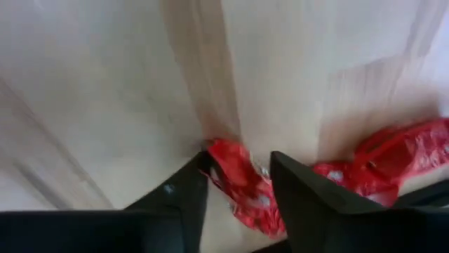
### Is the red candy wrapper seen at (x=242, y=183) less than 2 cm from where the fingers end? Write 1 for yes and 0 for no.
1

